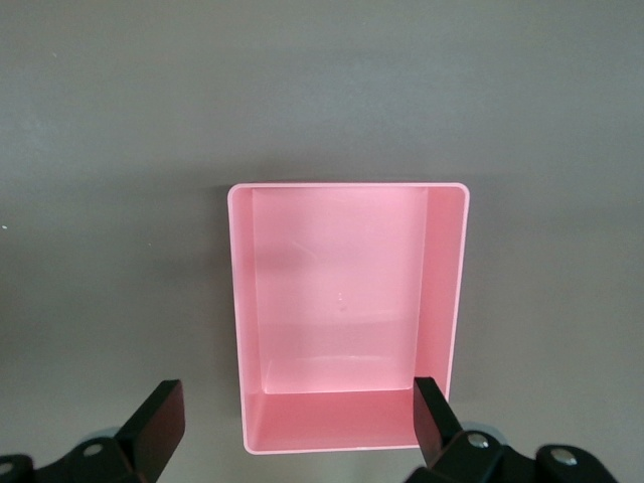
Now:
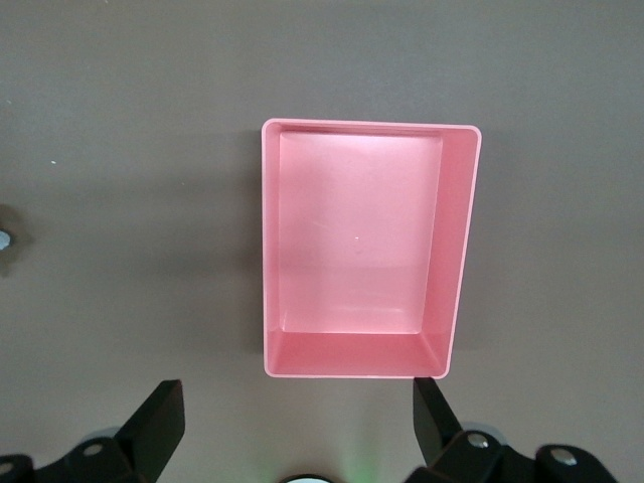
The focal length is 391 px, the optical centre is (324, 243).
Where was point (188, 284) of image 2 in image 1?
[160, 349]
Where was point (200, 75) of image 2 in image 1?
[162, 130]
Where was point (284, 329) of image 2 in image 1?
[266, 392]
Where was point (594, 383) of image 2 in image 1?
[599, 432]
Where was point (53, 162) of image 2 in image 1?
[4, 227]
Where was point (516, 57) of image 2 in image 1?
[503, 99]
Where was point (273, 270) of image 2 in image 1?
[250, 335]
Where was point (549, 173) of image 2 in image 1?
[543, 218]
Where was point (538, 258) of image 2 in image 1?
[535, 306]
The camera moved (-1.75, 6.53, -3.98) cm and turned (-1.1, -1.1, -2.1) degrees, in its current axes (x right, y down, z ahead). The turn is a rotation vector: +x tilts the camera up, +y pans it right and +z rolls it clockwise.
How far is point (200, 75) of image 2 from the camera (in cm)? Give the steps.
In image 1: (162, 130)
Lens distortion: small
Corrected for the turn = (162, 130) rotated by (1.1, 1.1, 2.1) degrees = (174, 117)
Shift in y = 117 - 75 = 42 px
Pixels from centre = 117 - 243 = -126 px
Depth = (focal length * move down - pixels from centre * move ahead) / shift = (391 * 6.53 - (-126) * (-3.98)) / 42 = (2553.23 - 501.48) / 42 = 2051.75 / 42 = 48.9 cm
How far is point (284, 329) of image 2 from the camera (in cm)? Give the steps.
In image 1: (266, 392)
Lens distortion: small
Corrected for the turn = (266, 392) rotated by (1.1, 1.1, 2.1) degrees = (269, 381)
Shift in y = 381 - 329 = 52 px
Pixels from centre = 381 - 243 = 138 px
Depth = (focal length * move down - pixels from centre * move ahead) / shift = (391 * 6.53 - 138 * (-3.98)) / 52 = (2553.23 - (-549.24)) / 52 = 3102.47 / 52 = 59.7 cm
